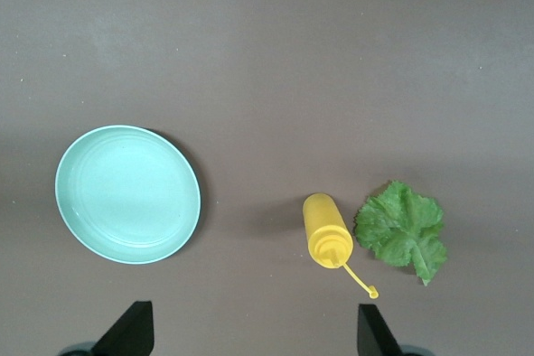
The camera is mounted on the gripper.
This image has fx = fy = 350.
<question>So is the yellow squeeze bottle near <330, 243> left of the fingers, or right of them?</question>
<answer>right</answer>
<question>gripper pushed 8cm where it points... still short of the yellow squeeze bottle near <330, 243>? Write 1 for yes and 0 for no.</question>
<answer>1</answer>
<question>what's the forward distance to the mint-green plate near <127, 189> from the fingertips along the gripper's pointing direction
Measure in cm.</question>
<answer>33.3</answer>
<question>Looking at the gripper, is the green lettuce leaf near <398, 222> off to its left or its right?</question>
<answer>right</answer>
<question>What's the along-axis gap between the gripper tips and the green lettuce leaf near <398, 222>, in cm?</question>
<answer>33.2</answer>
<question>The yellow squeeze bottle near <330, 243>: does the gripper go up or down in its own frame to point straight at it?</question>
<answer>down</answer>
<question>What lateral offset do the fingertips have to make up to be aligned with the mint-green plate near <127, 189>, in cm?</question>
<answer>20.3 to the left</answer>
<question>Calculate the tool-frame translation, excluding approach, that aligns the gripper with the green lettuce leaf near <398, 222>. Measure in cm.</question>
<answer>18.2 to the right, 3.4 down</answer>
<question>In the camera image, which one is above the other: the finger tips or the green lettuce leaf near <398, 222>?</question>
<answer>the green lettuce leaf near <398, 222></answer>
